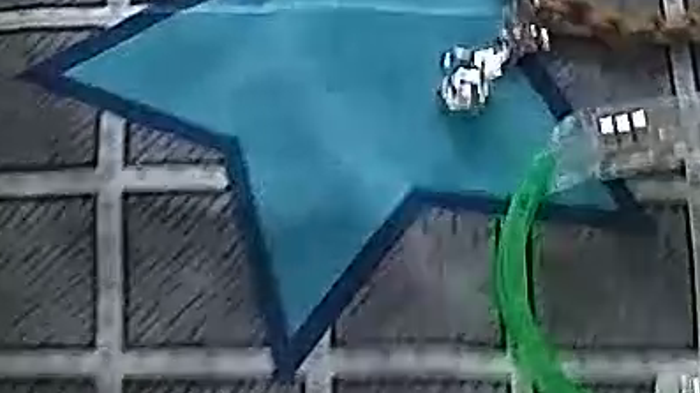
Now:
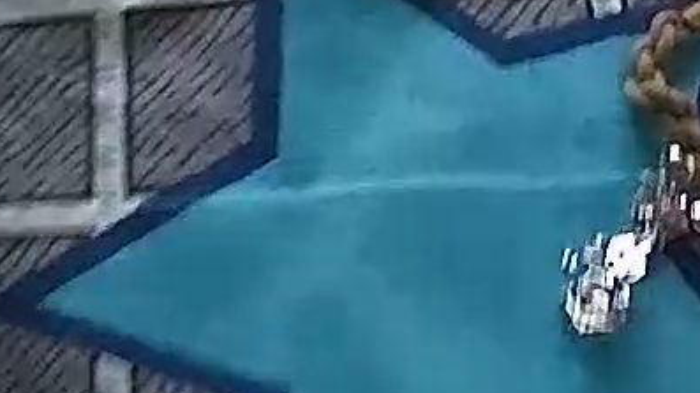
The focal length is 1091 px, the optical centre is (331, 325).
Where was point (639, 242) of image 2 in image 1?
[497, 54]
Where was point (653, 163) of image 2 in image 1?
[511, 0]
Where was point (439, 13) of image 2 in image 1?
out of view
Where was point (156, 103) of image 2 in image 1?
out of view
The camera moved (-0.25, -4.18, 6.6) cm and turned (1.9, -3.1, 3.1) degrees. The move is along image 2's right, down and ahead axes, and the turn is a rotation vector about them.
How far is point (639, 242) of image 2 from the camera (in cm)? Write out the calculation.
In image 1: (497, 54)
Lens distortion: too large to triangulate
Depth by eye ≈ 17.1 cm
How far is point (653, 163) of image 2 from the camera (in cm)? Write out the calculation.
In image 1: (511, 0)
Lens distortion: too large to triangulate
Depth by eye ≈ 17.5 cm
